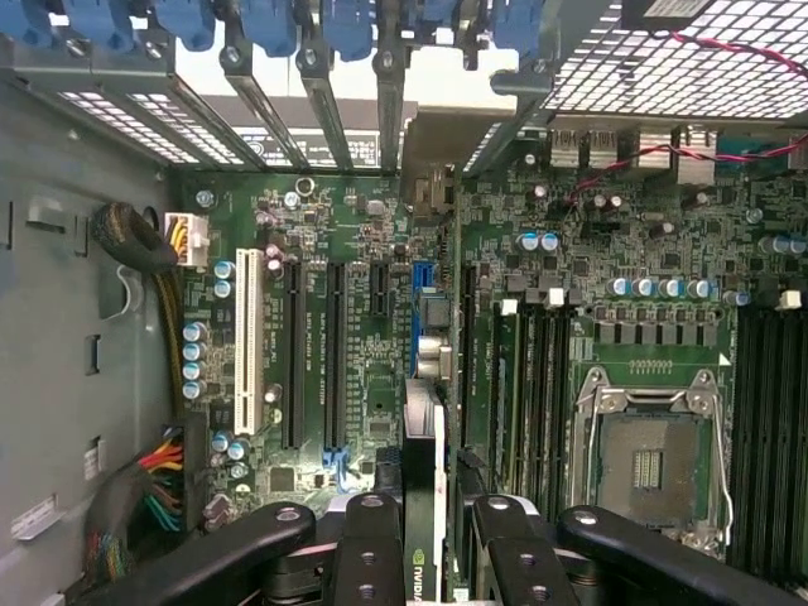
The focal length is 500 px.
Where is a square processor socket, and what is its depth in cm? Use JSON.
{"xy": [650, 461], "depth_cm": 24.8}
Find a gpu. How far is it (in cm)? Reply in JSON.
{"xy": [422, 461], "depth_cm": 12.9}
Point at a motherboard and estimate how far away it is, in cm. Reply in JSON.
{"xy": [366, 227], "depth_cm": 24.1}
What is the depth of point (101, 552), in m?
0.174
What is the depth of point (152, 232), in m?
0.205
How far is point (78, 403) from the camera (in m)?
0.174
